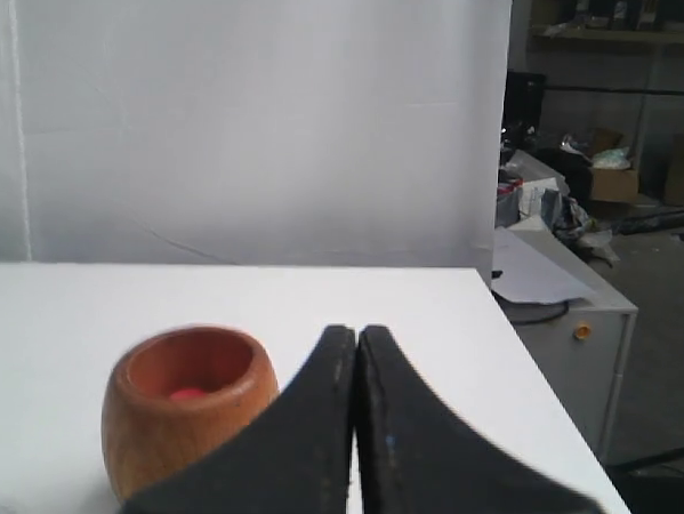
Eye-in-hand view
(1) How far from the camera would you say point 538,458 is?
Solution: about 43.1 cm
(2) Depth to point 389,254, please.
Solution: about 82.2 cm
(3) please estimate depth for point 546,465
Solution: about 42.5 cm
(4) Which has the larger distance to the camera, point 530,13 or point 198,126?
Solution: point 530,13
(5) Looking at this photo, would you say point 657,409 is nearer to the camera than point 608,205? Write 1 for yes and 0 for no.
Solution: 1
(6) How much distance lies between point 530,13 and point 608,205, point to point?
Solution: about 120.5 cm
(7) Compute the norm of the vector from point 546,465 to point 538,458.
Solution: about 0.8 cm
